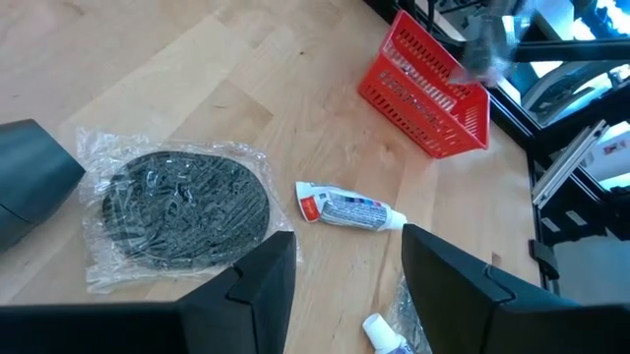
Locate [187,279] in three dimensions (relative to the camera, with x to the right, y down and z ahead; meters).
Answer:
(-0.075, 0.057, 0.182)

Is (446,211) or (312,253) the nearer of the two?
(312,253)

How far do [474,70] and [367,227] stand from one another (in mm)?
189

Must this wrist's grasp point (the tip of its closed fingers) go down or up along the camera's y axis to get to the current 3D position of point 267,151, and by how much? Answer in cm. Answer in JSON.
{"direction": "up", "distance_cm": 4.1}

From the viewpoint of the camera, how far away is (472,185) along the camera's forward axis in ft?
1.289

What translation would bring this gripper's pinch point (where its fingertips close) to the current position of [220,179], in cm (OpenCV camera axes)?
(-7.4, -2.0, 10.2)

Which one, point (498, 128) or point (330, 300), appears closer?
point (330, 300)

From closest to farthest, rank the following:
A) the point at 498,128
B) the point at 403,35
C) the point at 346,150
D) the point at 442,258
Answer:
the point at 442,258
the point at 346,150
the point at 403,35
the point at 498,128

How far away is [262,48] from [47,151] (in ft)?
0.674

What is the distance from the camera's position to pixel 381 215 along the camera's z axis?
0.257 metres

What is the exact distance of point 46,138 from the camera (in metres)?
0.136

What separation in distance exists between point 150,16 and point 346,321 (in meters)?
0.273

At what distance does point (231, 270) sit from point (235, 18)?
286 mm

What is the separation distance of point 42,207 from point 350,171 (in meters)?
0.215

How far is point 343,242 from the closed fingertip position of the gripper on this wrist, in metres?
0.146

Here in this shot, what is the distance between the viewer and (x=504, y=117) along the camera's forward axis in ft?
1.650

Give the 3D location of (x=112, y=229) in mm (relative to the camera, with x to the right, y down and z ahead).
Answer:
(-110, 26, 169)

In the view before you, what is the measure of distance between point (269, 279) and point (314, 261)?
16.6 cm

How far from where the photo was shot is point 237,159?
0.232m

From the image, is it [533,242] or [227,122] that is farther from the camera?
[533,242]

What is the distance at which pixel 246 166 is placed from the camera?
234 millimetres

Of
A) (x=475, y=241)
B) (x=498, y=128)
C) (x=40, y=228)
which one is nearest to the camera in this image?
(x=40, y=228)

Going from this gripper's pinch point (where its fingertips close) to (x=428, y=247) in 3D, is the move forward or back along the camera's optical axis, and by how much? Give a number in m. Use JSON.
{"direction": "back", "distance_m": 0.024}

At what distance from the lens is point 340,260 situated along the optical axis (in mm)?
243

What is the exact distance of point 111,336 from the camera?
0.037m

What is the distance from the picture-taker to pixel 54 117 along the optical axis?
180mm

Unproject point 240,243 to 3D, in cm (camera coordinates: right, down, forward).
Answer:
(-4.9, 4.0, 20.2)
